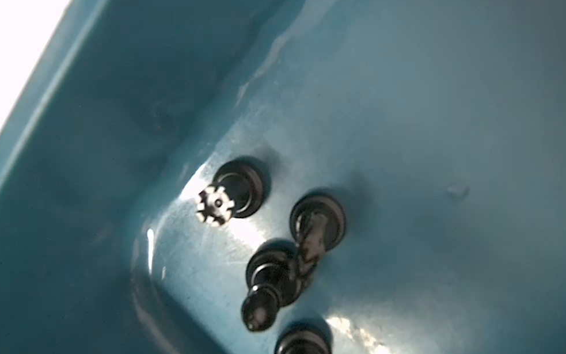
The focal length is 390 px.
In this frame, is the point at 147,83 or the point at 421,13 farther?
the point at 421,13

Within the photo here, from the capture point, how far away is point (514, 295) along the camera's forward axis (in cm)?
11.9

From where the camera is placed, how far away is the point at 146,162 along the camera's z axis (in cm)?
11.3

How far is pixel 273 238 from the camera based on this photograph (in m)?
0.129

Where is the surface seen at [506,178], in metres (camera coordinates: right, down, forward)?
(0.065, 0.001, 0.115)

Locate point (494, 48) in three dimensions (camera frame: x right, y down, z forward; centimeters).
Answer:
(5.8, -3.3, 11.1)

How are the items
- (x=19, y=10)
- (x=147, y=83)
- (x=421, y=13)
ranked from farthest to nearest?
(x=19, y=10), (x=421, y=13), (x=147, y=83)

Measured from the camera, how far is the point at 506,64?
111 millimetres

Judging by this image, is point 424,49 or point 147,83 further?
point 424,49

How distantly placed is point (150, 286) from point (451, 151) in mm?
110

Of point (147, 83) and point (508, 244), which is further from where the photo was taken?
point (508, 244)

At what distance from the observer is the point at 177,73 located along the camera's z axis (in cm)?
9.5

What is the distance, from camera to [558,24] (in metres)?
0.108

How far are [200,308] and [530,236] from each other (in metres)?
0.110

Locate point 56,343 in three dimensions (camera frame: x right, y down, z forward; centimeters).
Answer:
(-6.5, 4.5, 10.7)

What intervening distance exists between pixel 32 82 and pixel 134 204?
0.062 meters

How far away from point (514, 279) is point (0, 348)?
143 mm

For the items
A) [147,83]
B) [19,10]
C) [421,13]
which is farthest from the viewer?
[19,10]

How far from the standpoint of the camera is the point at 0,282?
0.087 m

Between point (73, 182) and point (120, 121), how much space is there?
0.058 feet

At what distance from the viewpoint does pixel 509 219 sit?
11.6 centimetres

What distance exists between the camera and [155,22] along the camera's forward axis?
76 mm
